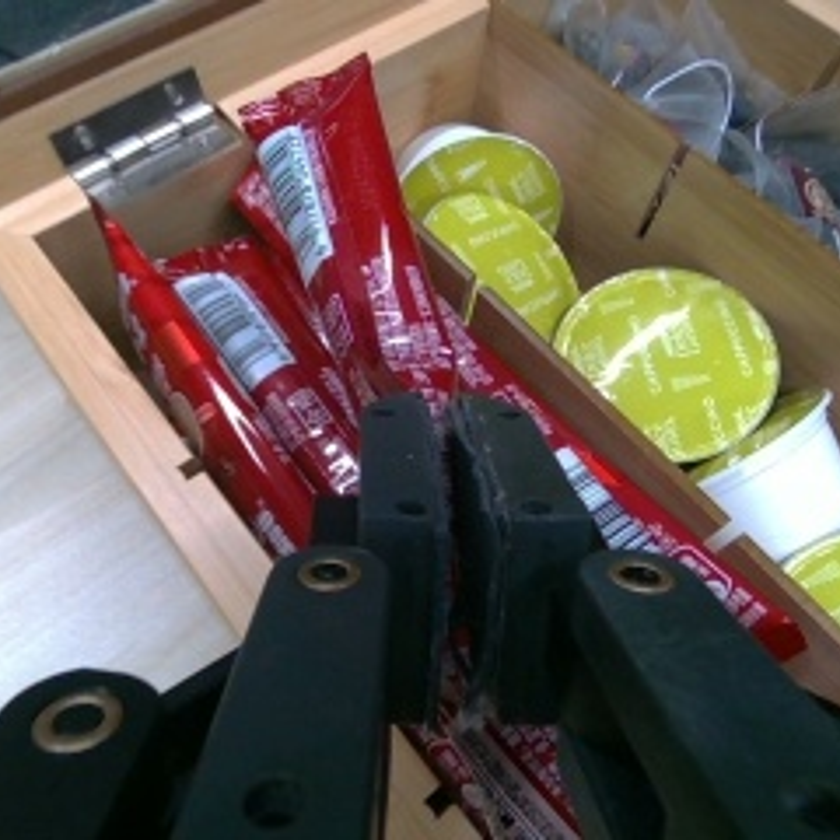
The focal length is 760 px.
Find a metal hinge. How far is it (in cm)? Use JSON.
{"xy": [145, 138], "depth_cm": 17.8}
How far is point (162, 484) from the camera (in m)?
0.14
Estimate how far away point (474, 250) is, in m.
0.20
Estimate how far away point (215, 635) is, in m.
0.20
